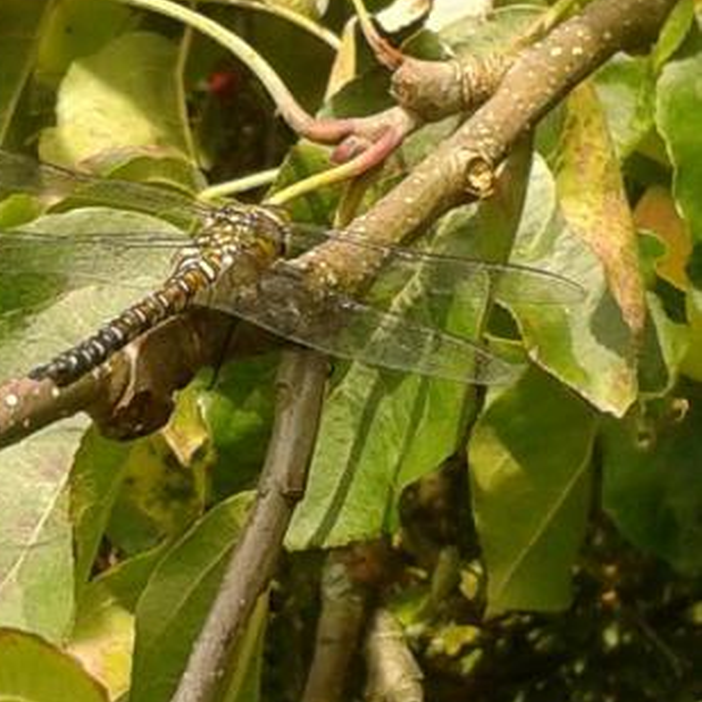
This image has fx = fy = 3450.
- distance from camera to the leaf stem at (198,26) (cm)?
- 47.8 cm.
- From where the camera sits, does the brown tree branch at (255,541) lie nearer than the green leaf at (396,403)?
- Yes.
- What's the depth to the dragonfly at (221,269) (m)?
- 0.429 m.
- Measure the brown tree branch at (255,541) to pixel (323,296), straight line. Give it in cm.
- 4.1 cm.
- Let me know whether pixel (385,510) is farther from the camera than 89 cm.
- No.
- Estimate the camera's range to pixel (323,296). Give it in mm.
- 401 mm.
